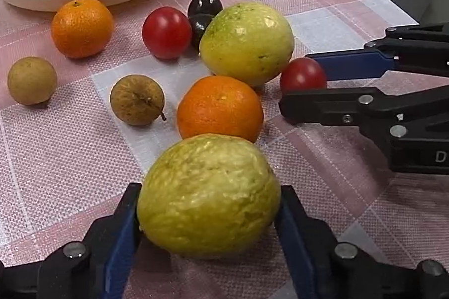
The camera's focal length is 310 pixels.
In reality, the yellow fruit @ [208, 198] is 4.8 centimeters wide.
To grasp the red tomato @ [167, 28], the gripper must open about 3.0 centimeters.
The straight-line distance between the yellow fruit @ [208, 198] and the red tomato @ [167, 28] is 11.0 centimeters.
